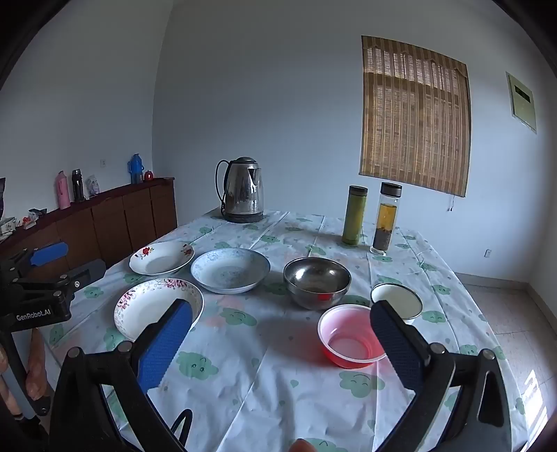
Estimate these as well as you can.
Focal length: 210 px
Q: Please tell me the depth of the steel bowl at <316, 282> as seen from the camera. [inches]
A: The depth is 16.8 inches.
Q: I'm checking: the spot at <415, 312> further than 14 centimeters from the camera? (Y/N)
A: Y.
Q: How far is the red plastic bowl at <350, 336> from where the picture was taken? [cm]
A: Roughly 31.2 centimeters.
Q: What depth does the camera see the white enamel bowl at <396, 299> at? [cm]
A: 37.3 centimeters or so.
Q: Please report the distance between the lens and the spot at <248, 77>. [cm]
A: 170.8 centimeters, roughly.
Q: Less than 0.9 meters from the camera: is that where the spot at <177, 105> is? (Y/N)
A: N.
